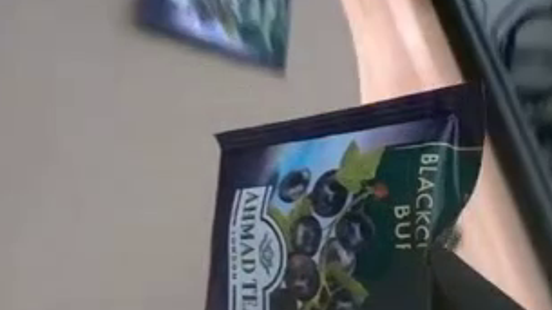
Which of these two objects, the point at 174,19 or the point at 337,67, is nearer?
the point at 174,19

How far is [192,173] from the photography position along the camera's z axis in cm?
25.8

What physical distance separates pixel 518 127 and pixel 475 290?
0.964 feet

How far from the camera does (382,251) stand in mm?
117

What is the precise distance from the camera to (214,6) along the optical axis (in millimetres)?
296

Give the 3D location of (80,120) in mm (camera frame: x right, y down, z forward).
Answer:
(-76, -13, 247)

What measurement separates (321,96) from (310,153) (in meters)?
0.18

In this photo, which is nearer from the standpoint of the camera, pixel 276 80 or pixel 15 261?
pixel 15 261

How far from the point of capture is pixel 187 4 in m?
0.29

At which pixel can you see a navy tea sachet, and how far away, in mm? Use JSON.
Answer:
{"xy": [321, 254], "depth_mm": 127}

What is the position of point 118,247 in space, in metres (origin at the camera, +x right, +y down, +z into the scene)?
(-0.058, 0.035, 0.230)

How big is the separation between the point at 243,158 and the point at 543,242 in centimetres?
24.3

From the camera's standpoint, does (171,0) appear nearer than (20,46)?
No

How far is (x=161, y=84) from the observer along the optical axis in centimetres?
27.2

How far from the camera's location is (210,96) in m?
0.28

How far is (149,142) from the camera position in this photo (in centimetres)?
25.6

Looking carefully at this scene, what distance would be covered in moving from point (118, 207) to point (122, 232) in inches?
0.41

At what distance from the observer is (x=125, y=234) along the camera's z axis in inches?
9.19
